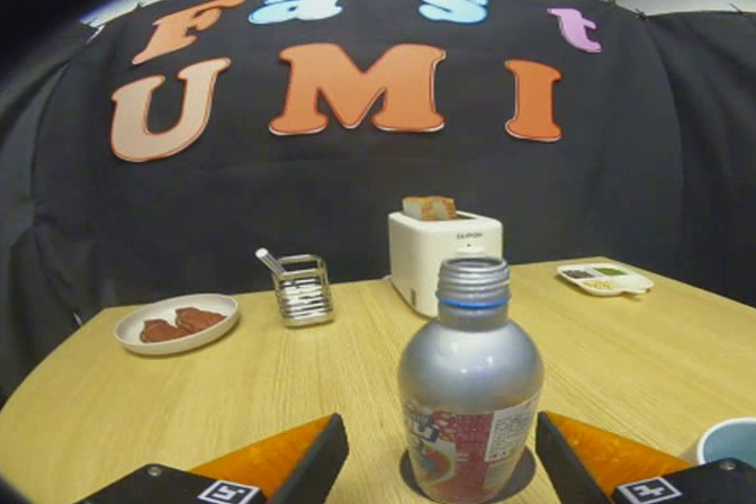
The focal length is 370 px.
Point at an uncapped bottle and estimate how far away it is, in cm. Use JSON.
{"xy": [470, 398], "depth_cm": 13.7}
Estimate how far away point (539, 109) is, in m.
0.653
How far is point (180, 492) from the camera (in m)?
0.066
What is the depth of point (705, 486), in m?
0.062
